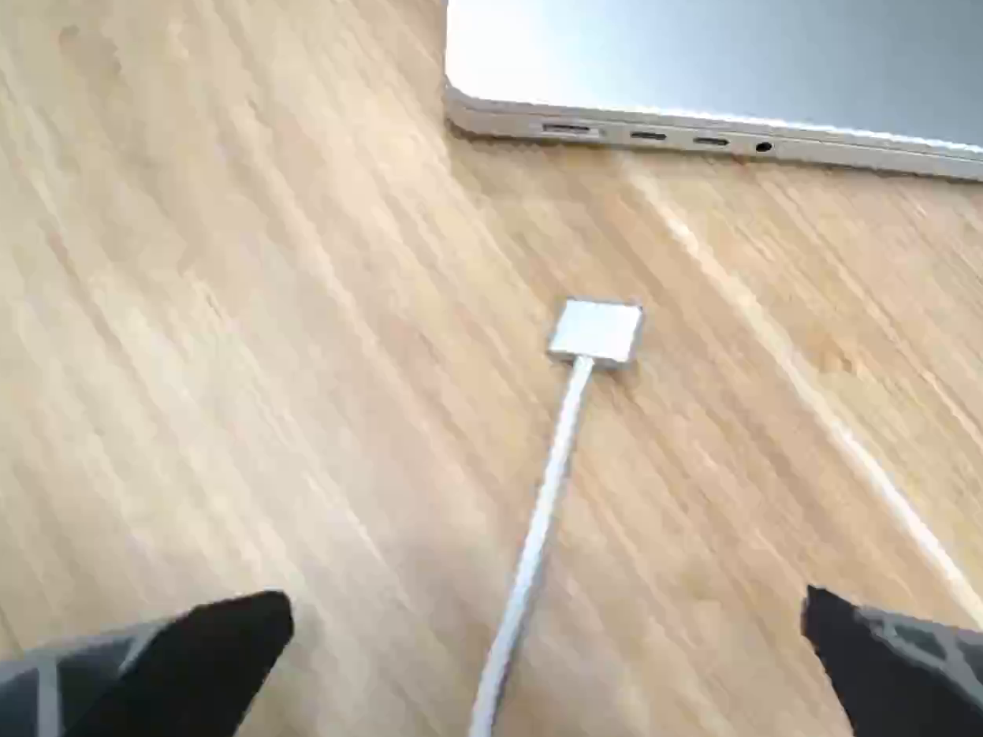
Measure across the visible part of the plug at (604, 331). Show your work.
Physical span ≈ 1.7 cm
Edges: (557, 321), (636, 339)
Apparent span = √((636 - 557)² + (339 - 321)²) = 81 px
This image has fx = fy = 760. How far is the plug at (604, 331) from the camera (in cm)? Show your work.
Distance = focal length × physical span / apparent span = 760 × 1.7 / 81 = 16.0 cm
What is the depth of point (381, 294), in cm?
16.0
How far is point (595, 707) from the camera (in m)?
0.140
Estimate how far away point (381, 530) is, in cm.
14.5
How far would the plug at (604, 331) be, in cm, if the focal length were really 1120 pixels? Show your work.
Distance = focal length × physical span / apparent span = 1120 × 1.7 / 81 = 23.5 cm
